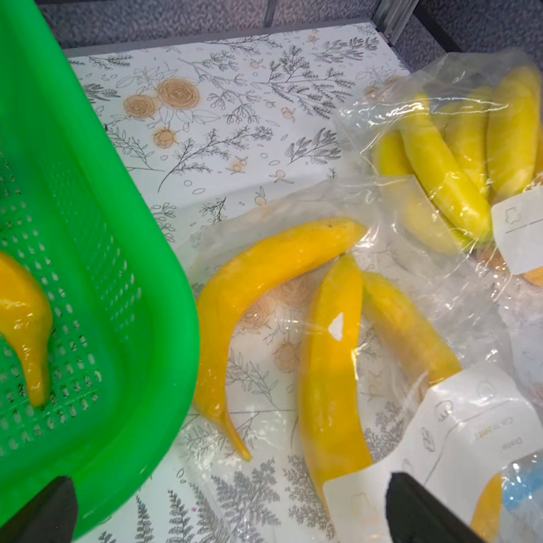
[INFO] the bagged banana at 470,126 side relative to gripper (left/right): Right.
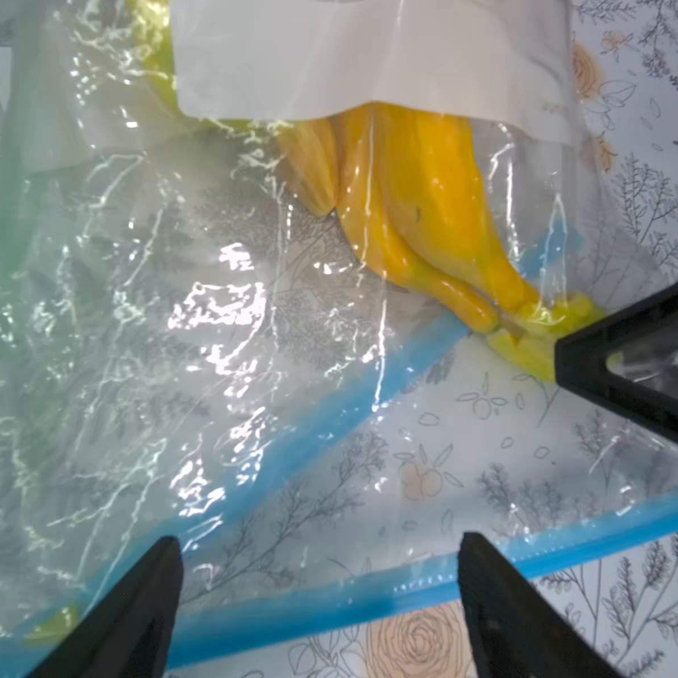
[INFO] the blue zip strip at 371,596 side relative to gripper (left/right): Right.
